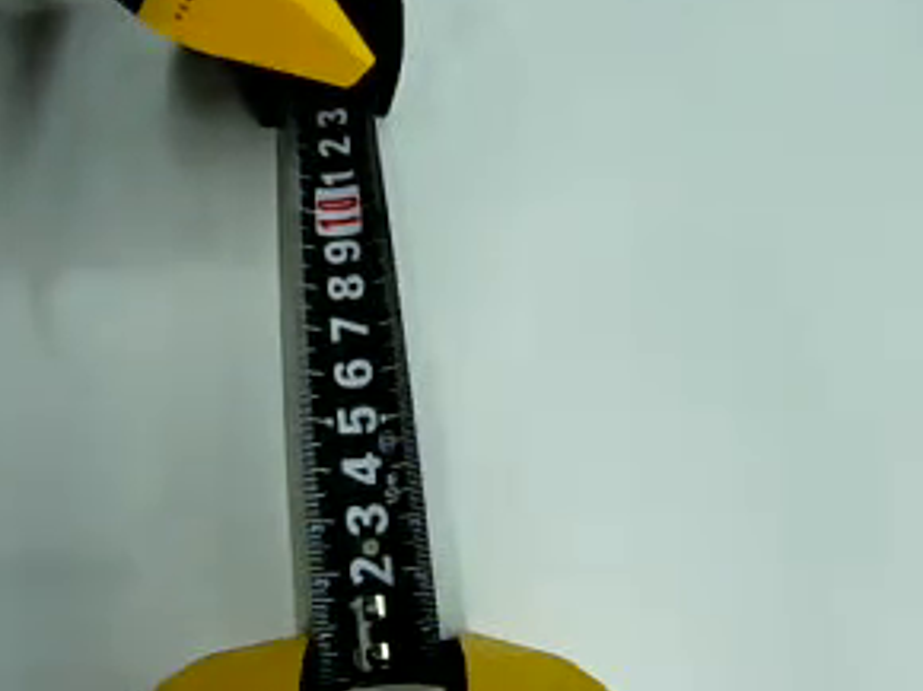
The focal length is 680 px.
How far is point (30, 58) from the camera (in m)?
0.21
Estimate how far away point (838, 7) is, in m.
0.21
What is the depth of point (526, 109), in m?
0.19
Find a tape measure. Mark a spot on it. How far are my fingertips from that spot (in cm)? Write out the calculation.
Where the fingertips would meet: at (406, 610), depth: about 12.5 cm
Tape measure: at (370, 606), depth: about 10.7 cm
Forward = object depth - fingertip depth = 10.7 - 12.5 = -1.8 cm
Right of the fingertips: about -0.7 cm
Down from the fingertips: about -1.0 cm
Distance = sqrt(forward^2 + right^2 + down^2) = sqrt((-1.8)^2 + (-0.7)^2 + (-1.0)^2) = 2.2 cm
